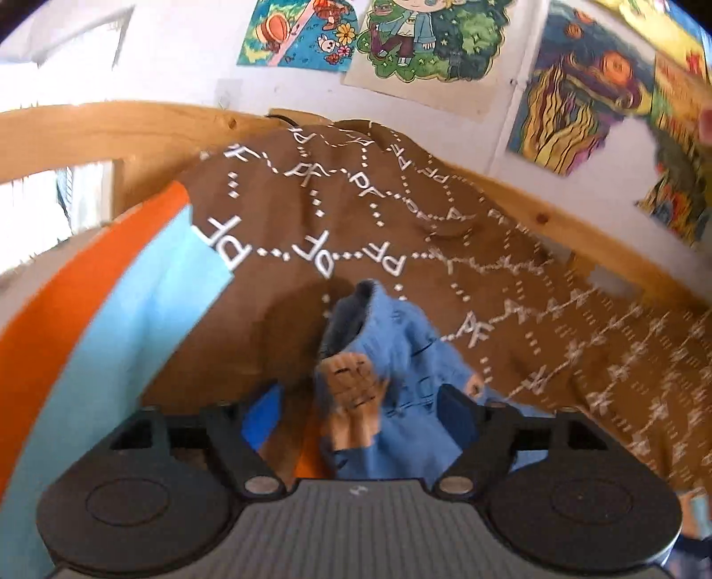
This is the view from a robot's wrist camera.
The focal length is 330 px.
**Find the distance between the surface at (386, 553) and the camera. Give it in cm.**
4 cm.

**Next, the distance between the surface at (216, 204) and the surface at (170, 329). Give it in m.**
They're about 0.08 m apart.

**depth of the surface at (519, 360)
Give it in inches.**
Somewhere near 11 in.

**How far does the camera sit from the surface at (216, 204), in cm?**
Roughly 16 cm from the viewpoint.

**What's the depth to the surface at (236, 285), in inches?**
It's about 6 in away.

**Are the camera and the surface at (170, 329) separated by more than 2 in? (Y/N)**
Y

